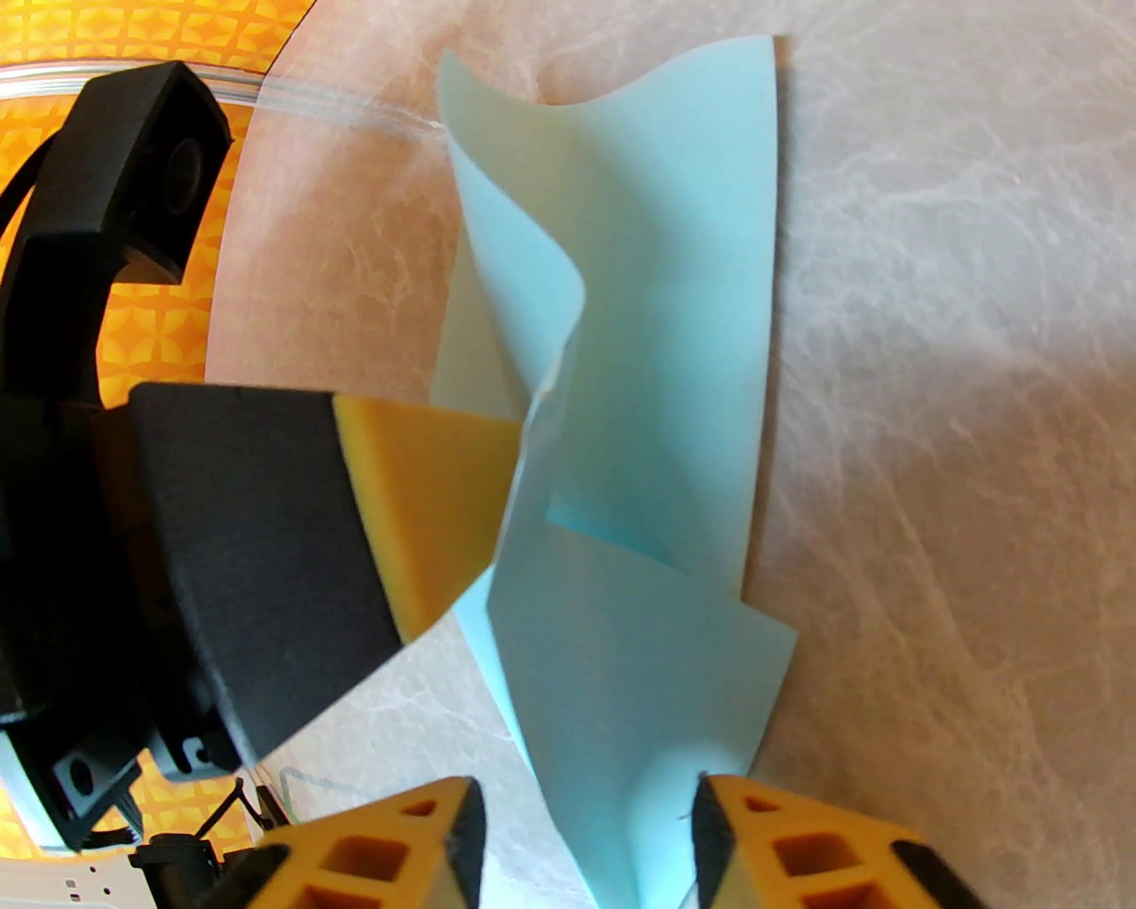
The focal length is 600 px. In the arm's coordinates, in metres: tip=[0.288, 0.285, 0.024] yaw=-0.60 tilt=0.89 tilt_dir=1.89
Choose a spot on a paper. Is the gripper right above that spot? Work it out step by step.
Paper: pixel (609, 298)
Spot straight below the gripper: (643, 754)
Error right in the image ≈ -0.010 m
Error up in the image ≈ 0.085 m
Image right, in the arm's axes = (cos(yaw), sin(yaw)) = (cos(-0.60), sin(-0.60)) = (0.825, -0.565)
Image up, in the arm's axes = (-sin(yaw), cos(yaw)) = (0.565, 0.825)
Move = error right × image right + error up × image up = -0.010 × (0.825, -0.565) + 0.085 × (0.565, 0.825) = (0.040, 0.076) m
Target = tip + move = (0.288, 0.285) + (0.040, 0.076) = (0.328, 0.361) m
Length of the move = √(0.040² + 0.076²) = 0.086 m
Lined up (within 0.02 m)? 0.086 ≥ 0.02, so no
